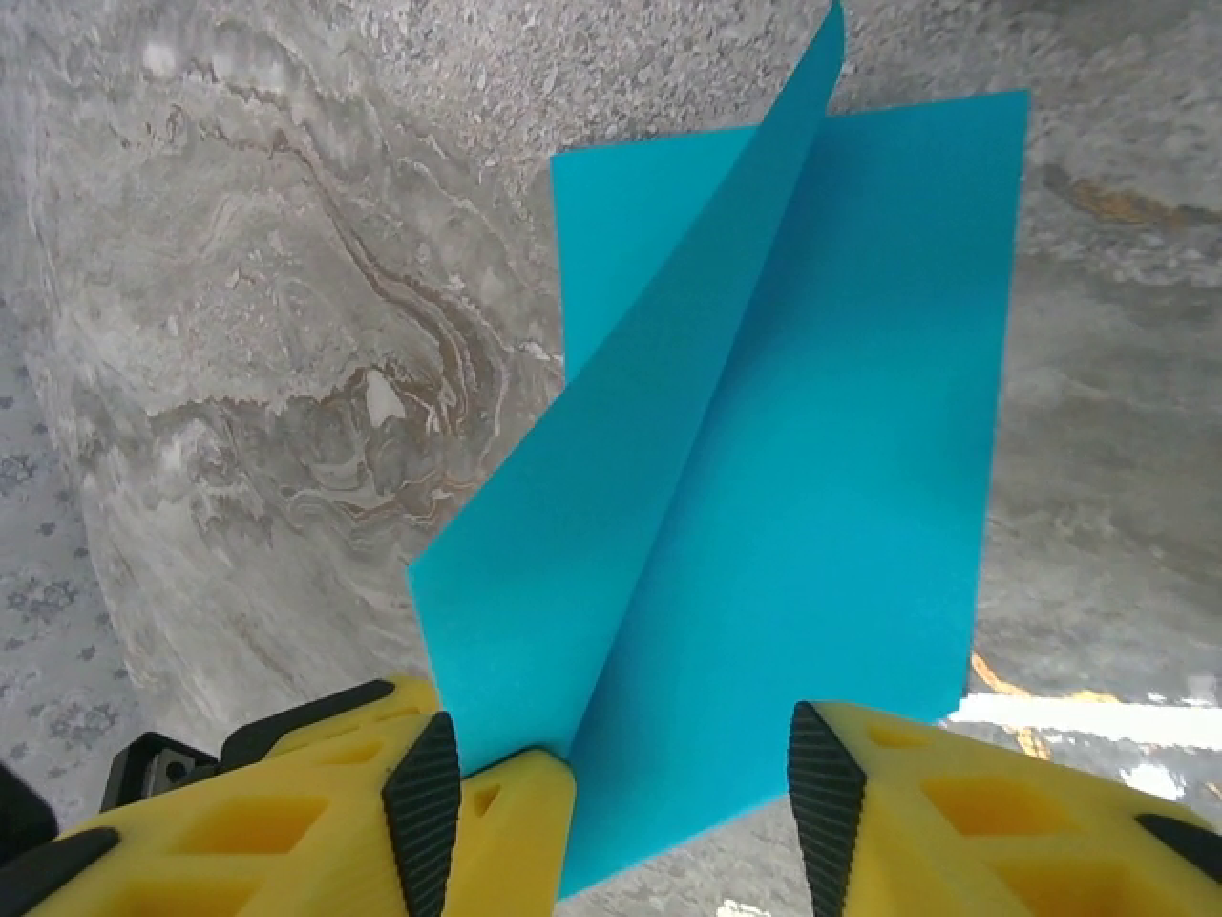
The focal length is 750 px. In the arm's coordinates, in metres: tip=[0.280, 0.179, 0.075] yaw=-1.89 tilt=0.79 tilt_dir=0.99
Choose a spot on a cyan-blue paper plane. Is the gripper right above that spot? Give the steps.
Cyan-blue paper plane: pixel (732, 533)
Spot straight below the gripper: (846, 592)
Offset right in the image ≈ -0.021 m
Offset up in the image ≈ 0.009 m
Image right, in the arm's axes = (cos(yaw), sin(yaw)) = (cos(-1.89), sin(-1.89)) = (-0.314, -0.949)
Image up, in the arm's axes = (-sin(yaw), cos(yaw)) = (0.949, -0.314)
Move = offset right · image right + offset up · image up = -0.021 · (-0.314, -0.949) + 0.009 · (0.949, -0.314) = (0.015, 0.017) m
New position = tip + move = (0.280, 0.179) + (0.015, 0.017) = (0.295, 0.196) m
Length of the move = √(0.015² + 0.017²) = 0.023 m
Lined up (within 0.02 m)? 0.023 ≥ 0.02, so no
